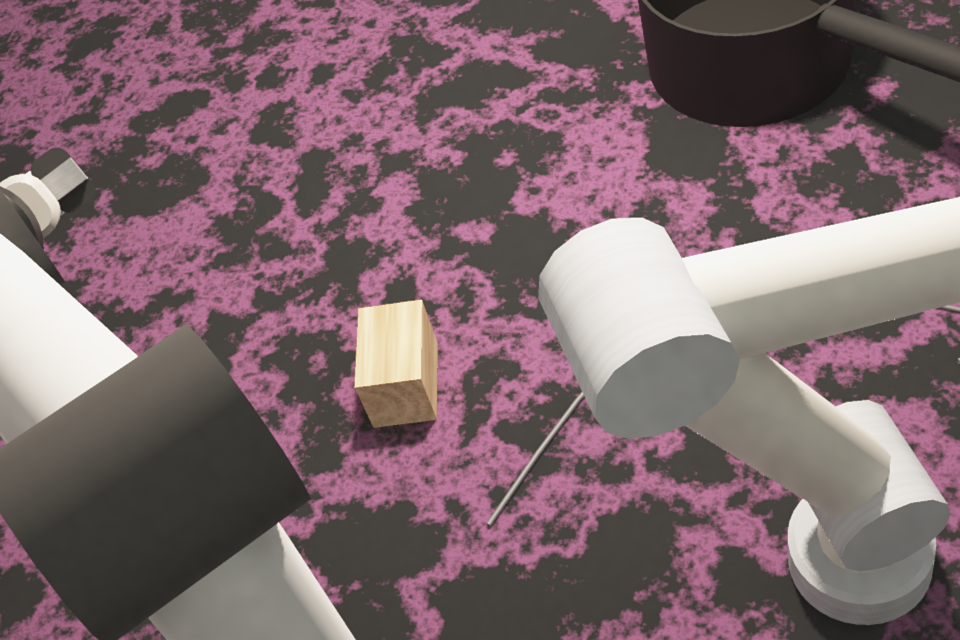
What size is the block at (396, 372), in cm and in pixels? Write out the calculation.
True size: about 8.5 cm
Edge pixels: (396, 303), (396, 424)
Size in the image = 424 - 303 = 121 px
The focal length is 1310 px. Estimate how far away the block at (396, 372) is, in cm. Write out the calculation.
Distance from the camera = focal length * true size / size in the image = 1310 * 8.5 / 121 = 92.0 cm
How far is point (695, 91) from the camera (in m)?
1.026
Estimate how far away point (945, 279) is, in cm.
59.3
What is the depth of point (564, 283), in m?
0.550
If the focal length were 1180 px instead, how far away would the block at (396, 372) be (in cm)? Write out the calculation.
Distance from the camera = focal length * true size / size in the image = 1180 * 8.5 / 121 = 82.9 cm
